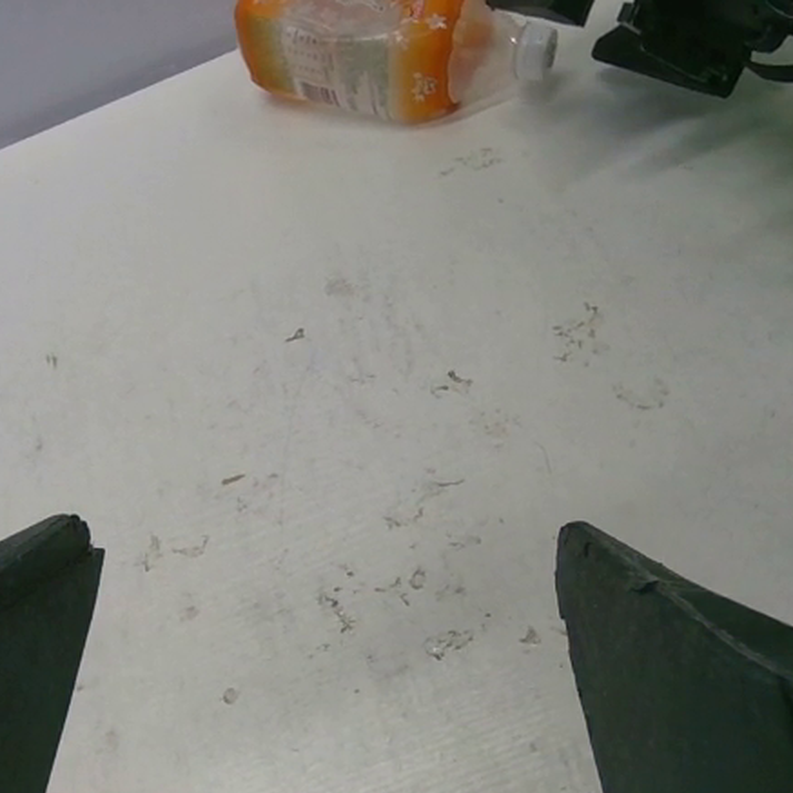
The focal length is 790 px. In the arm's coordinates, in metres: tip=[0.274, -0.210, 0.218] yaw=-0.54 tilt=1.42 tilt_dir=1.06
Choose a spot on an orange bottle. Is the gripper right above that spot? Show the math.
Orange bottle: at (387, 58)
Going straight down, the gripper lands at: (442, 736)
Error right in the picture ≈ -0.006 m
Error up in the picture ≈ 0.368 m
Picture right, in the arm's axes = (cos(yaw), sin(yaw)) = (cos(-0.54), sin(-0.54)) = (0.858, -0.514)
Picture up, in the arm's axes = (-sin(yaw), cos(yaw)) = (0.514, 0.858)
Move = error right * picture right + error up * picture up = -0.006 * (0.858, -0.514) + 0.368 * (0.514, 0.858) = (0.184, 0.319) m
Goal = tip + move = (0.274, -0.210) + (0.184, 0.319) = (0.458, 0.109) m
Length of the move = sqrt(0.184^2 + 0.319^2) = 0.368 m
Lined up (within 0.02 m)? 0.368 >= 0.02, so no
